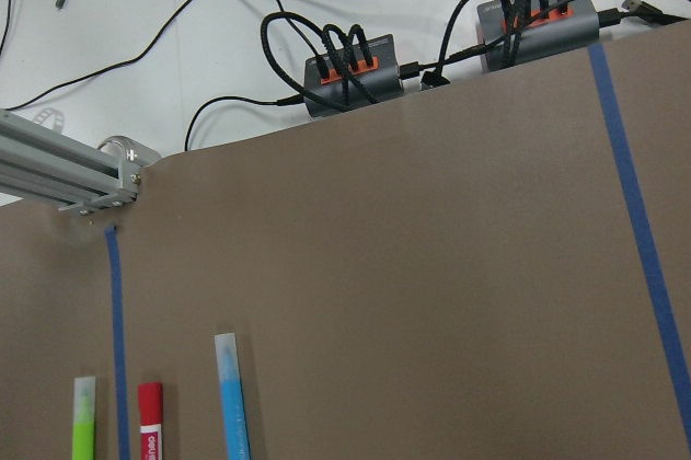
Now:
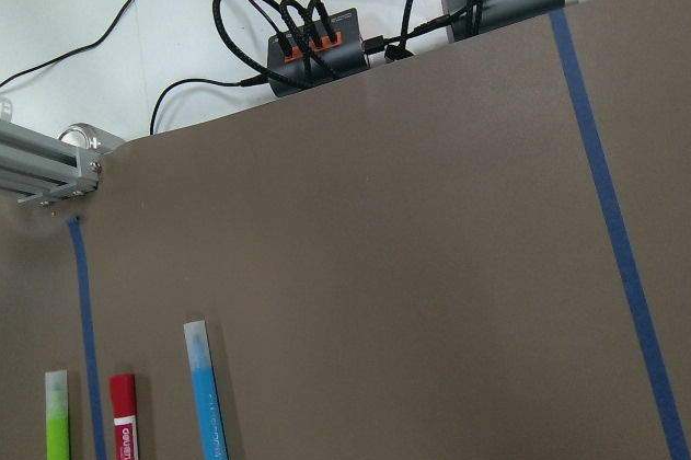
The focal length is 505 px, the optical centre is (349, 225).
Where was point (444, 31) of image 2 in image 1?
[478, 59]
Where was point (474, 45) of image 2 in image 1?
[512, 75]
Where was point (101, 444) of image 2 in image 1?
[126, 450]
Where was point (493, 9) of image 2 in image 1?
[529, 40]
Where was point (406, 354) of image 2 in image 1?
[435, 376]
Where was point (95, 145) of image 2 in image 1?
[132, 157]
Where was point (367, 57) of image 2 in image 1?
[401, 82]
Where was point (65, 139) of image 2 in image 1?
[103, 150]
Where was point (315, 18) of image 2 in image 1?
[354, 43]
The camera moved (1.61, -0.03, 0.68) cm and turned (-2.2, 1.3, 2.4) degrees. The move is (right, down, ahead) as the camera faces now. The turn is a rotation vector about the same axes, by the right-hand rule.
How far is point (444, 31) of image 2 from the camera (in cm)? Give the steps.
Same point in image 1: (478, 59)
Lens distortion: small
With the camera's turn undone = (478, 59) rotated by (2.2, -1.3, -2.4) degrees = (460, 33)
Parallax in x = 460 - 444 = 16 px
Pixels from centre = 460 - 349 = 111 px
Depth = (focal length * move right - pixels from centre * move ahead) / parallax = (505 * 1.61 - 111 * 0.68) / 16 = (813.05 - 75.48) / 16 = 737.57 / 16 = 46.1 cm
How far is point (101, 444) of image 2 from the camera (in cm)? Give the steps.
Same point in image 1: (126, 450)
Lens distortion: small
With the camera's turn undone = (126, 450) rotated by (2.2, -1.3, -2.4) degrees = (125, 439)
Parallax in x = 125 - 101 = 24 px
Pixels from centre = 125 - 349 = -224 px
Depth = (focal length * move right - pixels from centre * move ahead) / parallax = (505 * 1.61 - (-224) * 0.68) / 24 = (813.05 - (-152.32)) / 24 = 965.37 / 24 = 40.2 cm
